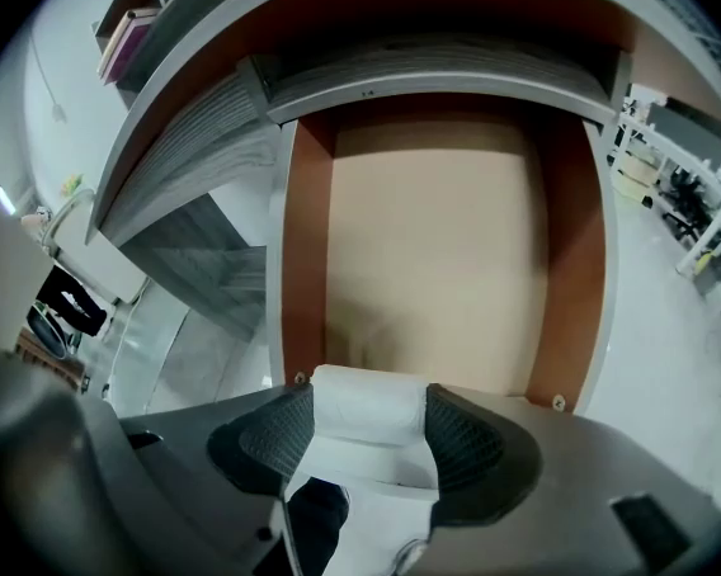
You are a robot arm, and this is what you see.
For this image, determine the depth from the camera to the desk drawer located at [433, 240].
13.0 cm
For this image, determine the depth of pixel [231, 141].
10.6 cm
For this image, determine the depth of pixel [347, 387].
9.5 cm
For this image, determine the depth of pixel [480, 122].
10.8 cm
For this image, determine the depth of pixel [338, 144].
14.4 cm
